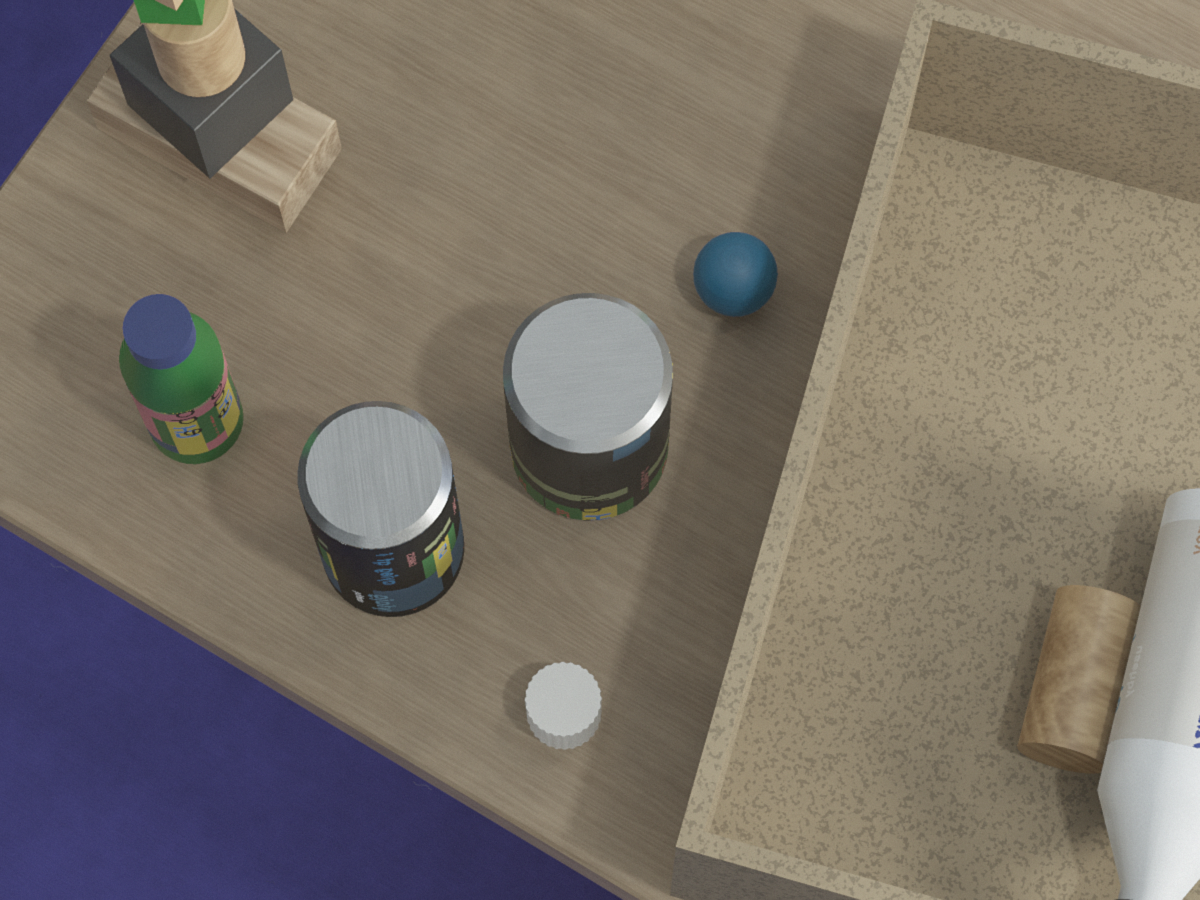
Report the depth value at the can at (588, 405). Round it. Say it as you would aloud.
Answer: One hundred twenty-eight centimetres
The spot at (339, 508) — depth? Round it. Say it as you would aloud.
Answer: One hundred twenty-six centimetres
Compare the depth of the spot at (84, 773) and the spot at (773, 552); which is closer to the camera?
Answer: The spot at (773, 552)
